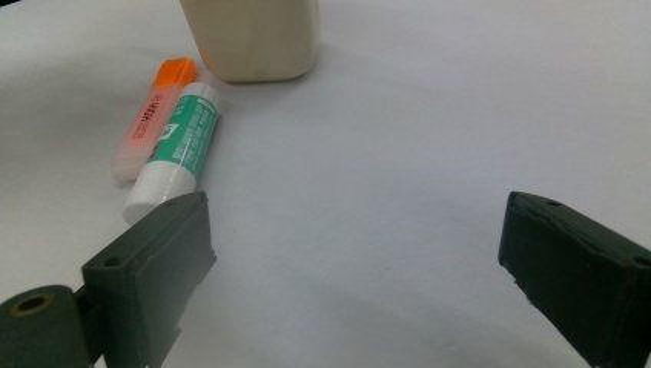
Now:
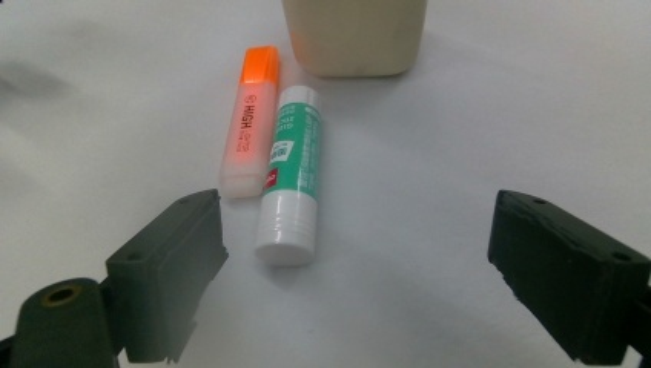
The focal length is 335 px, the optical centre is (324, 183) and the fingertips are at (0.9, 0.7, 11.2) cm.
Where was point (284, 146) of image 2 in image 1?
[169, 128]
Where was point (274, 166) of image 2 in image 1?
[156, 144]
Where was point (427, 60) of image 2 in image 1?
[326, 67]
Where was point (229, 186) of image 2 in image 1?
[119, 167]
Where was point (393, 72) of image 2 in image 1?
[292, 76]
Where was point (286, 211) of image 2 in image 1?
[155, 177]
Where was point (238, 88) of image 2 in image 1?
[149, 91]
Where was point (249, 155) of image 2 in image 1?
[142, 141]
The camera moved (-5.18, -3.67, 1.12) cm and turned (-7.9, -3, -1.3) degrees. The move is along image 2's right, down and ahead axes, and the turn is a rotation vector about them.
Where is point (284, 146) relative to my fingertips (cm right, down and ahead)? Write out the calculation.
In image 1: (169, 128)
Lens distortion: small
Without the rotation = (169, 128) rotated by (7.9, 3, 1.3) degrees = (187, 78)
Disparity in x = 187 - 284 = -97 px
Pixels from centre = 187 - 324 = -137 px
Depth = (focal length * move right - pixels from centre * move ahead) / disparity = (335 * (-5.18) - (-137) * 1.12) / (-97) = (-1735.3 - (-153.44)) / (-97) = -1581.86 / (-97) = 16.3 cm
Right of the camera = (x - centre x) * depth / focal length = (284 - 324) * 16.3 / 335 = -1.9 cm
Down from the camera = (y - centre y) * depth / focal length = (146 - 183) * 16.3 / 335 = -1.8 cm
Offset = (right, down, depth) - fingertips = (-1.9, -1.8, 16.3) - (0.9, 0.7, 11.2) = (-2.8, -2.5, 5.1) cm
Between the fingers? no
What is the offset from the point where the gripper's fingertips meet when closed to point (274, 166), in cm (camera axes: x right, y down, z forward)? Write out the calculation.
In image 1: (156, 144)
Lens distortion: small
Without the rotation = (156, 144) rotated by (7.9, 3, 1.3) degrees = (175, 94)
Disparity in x = 175 - 274 = -99 px
Pixels from centre = 175 - 324 = -149 px
Depth = (focal length * move right - pixels from centre * move ahead) / disparity = (335 * (-5.18) - (-149) * 1.12) / (-99) = (-1735.3 - (-166.88)) / (-99) = -1568.42 / (-99) = 15.8 cm
Right of the camera = (x - centre x) * depth / focal length = (274 - 324) * 15.8 / 335 = -2.4 cm
Down from the camera = (y - centre y) * depth / focal length = (166 - 183) * 15.8 / 335 = -0.8 cm
Offset = (right, down, depth) - fingertips = (-2.4, -0.8, 15.8) - (0.9, 0.7, 11.2) = (-3.3, -1.5, 4.6) cm
Between the fingers? no
